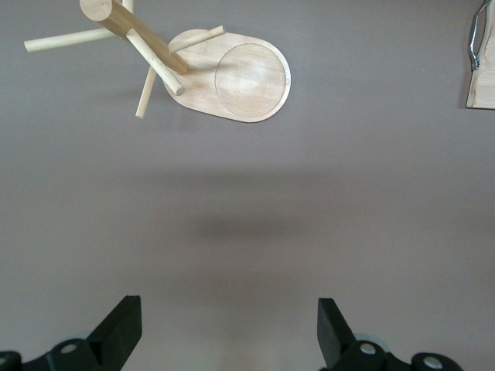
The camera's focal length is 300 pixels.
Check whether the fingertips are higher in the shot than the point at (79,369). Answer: yes
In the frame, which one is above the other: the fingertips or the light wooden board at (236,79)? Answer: the light wooden board at (236,79)
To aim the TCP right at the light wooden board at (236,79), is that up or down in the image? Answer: up
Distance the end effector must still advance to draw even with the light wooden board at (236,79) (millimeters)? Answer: 359
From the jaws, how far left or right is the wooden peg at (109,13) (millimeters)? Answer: left: 95
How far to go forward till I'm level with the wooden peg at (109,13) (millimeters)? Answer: 75
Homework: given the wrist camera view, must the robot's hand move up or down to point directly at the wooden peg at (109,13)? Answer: up
